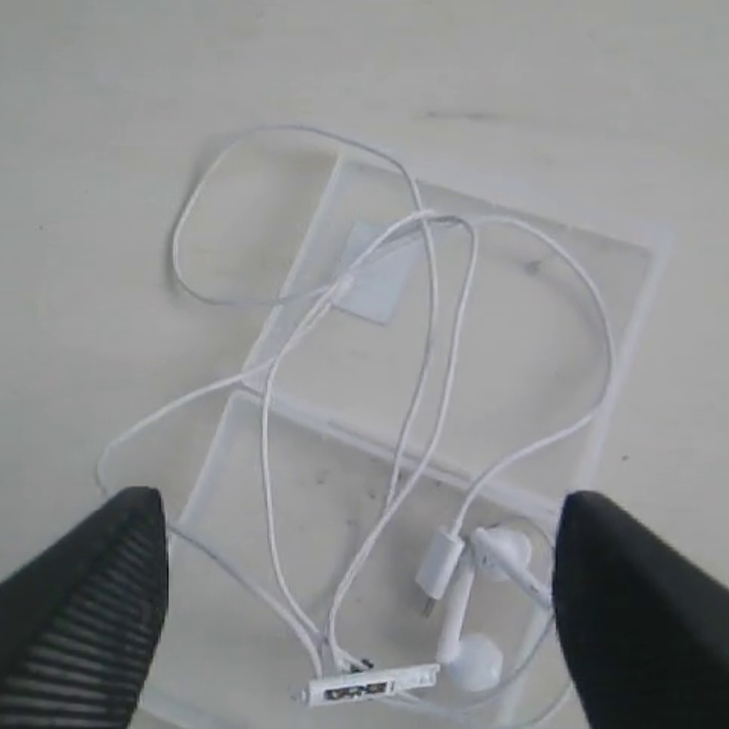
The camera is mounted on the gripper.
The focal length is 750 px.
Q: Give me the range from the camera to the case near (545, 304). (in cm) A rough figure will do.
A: 24
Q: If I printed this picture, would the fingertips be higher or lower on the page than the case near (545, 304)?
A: lower
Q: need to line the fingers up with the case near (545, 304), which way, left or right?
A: right
